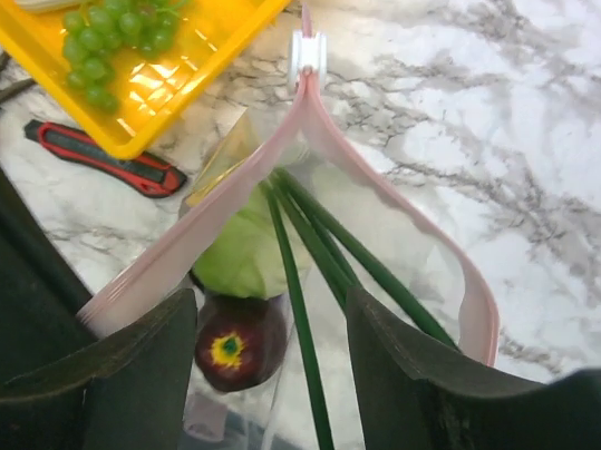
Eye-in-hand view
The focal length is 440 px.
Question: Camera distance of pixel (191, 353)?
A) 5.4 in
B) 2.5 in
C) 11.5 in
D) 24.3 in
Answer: A

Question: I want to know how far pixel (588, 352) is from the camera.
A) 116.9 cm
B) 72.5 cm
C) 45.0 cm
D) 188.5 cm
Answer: C

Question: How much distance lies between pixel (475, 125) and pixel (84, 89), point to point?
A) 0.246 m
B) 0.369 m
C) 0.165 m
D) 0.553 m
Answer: B

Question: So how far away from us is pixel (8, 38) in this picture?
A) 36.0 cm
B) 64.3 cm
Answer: A

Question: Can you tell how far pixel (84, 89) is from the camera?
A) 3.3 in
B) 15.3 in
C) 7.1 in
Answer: B

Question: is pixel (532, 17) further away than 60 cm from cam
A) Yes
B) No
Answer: B

